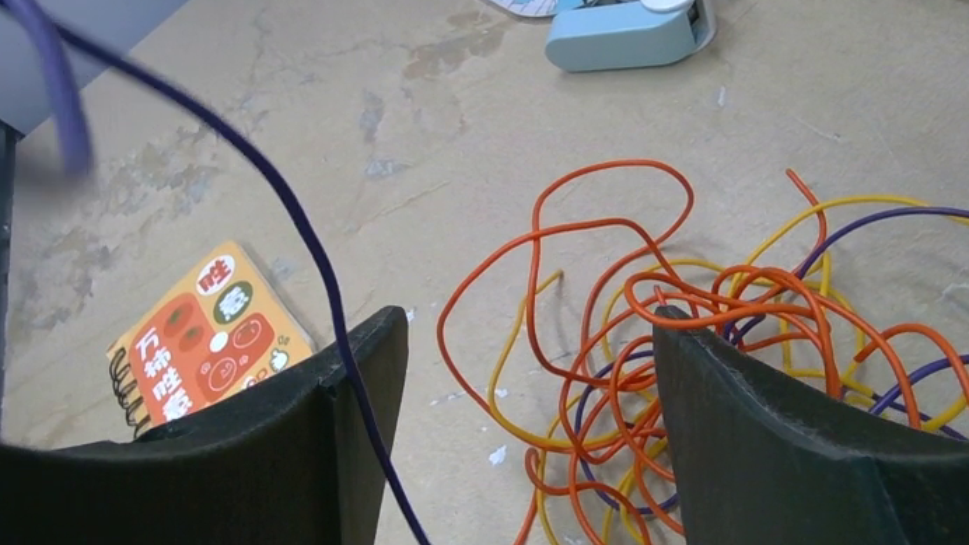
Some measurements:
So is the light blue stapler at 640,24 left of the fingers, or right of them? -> right
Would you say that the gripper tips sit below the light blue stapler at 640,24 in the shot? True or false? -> true
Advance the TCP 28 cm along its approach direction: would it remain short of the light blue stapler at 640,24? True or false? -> false
